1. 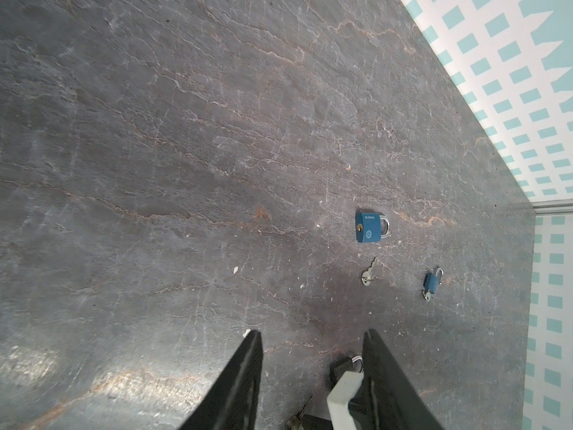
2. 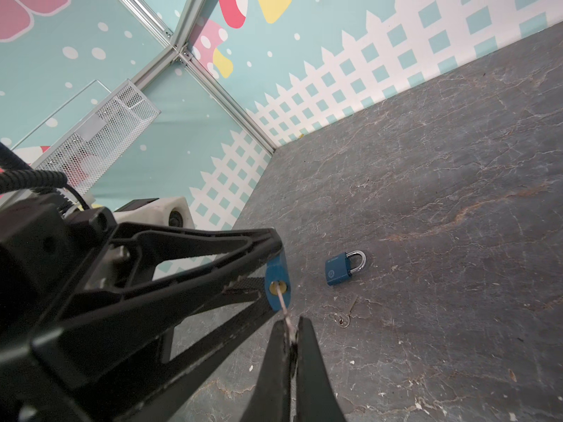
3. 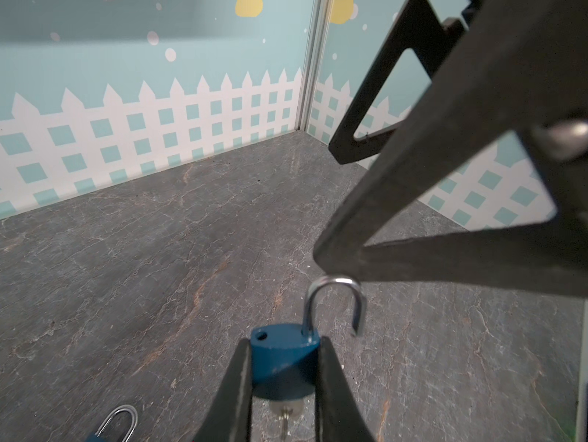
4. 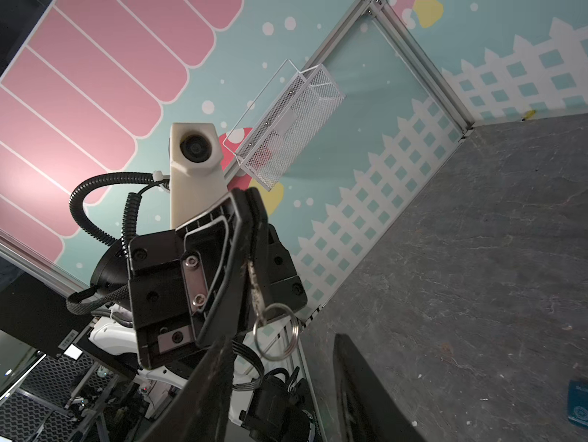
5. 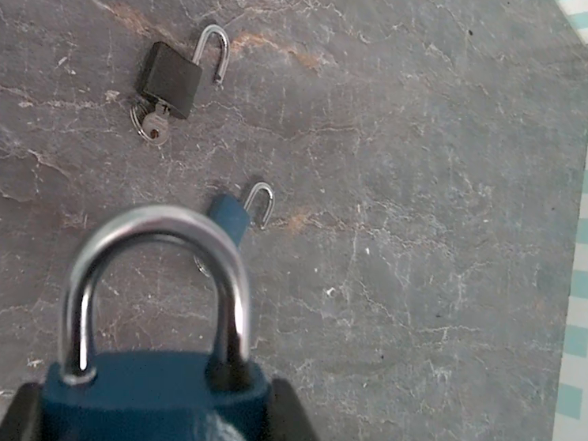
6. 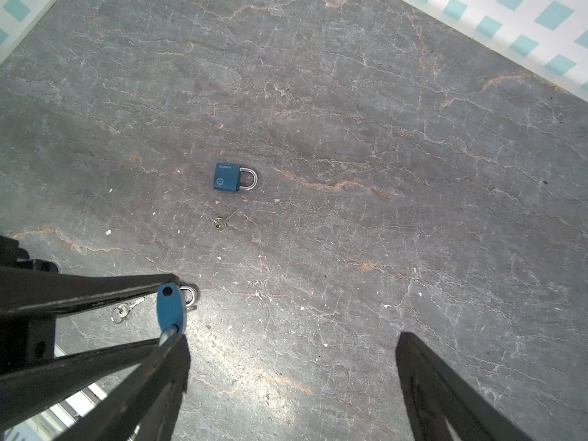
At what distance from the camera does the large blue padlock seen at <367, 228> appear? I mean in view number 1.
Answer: 31 cm.
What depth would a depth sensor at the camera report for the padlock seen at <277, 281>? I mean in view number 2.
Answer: 11 cm.
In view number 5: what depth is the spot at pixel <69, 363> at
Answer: 8 cm.
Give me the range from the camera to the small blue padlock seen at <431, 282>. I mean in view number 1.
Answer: 38 cm.
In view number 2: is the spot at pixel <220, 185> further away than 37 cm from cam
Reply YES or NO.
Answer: YES.
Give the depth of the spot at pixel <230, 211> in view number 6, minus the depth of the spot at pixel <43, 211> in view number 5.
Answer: 13 cm.
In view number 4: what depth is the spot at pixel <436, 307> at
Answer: 45 cm.
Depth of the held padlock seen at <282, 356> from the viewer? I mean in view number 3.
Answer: 9 cm.
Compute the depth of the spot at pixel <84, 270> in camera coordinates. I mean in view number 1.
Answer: 19 cm.
